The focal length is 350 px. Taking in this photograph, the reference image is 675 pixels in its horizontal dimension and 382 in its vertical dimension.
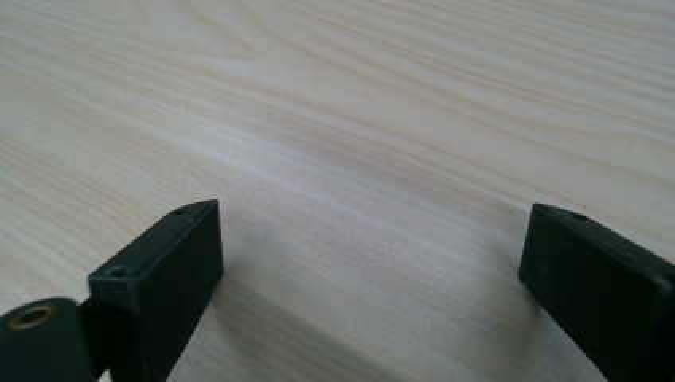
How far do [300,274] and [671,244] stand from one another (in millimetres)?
120

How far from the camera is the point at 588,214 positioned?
11.7 cm

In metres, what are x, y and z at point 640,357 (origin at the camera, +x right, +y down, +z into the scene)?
(0.052, 0.028, 0.059)

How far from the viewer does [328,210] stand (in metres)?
0.118

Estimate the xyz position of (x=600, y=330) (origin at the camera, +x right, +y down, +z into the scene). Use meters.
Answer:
(0.051, 0.027, 0.066)

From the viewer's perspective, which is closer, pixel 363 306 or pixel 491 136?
pixel 363 306

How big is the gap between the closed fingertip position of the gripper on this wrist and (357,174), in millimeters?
17

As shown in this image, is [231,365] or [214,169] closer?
[231,365]

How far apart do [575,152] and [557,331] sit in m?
0.065

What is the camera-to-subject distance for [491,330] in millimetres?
101

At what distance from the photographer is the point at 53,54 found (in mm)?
150

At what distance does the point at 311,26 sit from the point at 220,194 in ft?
0.290

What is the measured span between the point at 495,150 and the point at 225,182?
99 mm

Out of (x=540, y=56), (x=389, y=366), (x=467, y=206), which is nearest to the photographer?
(x=389, y=366)

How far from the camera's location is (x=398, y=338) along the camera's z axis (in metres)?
0.101

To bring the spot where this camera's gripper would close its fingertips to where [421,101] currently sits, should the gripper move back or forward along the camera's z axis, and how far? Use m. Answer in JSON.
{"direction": "forward", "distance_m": 0.025}

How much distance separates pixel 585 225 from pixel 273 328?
84mm

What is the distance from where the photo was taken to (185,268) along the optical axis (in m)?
0.070

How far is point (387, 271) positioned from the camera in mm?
109

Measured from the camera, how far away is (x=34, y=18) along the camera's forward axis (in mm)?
161

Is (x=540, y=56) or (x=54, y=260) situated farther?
(x=540, y=56)

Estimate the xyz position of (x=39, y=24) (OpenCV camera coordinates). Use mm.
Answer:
(-138, -77, 159)

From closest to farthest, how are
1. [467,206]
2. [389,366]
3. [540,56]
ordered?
[389,366] < [467,206] < [540,56]

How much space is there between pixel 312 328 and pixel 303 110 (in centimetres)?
8.0

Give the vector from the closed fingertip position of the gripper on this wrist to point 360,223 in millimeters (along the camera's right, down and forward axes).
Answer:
(-1, 4, 3)

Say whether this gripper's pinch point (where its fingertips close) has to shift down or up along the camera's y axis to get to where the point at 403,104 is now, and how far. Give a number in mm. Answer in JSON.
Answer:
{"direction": "up", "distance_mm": 41}

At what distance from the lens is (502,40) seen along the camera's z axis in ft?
0.494
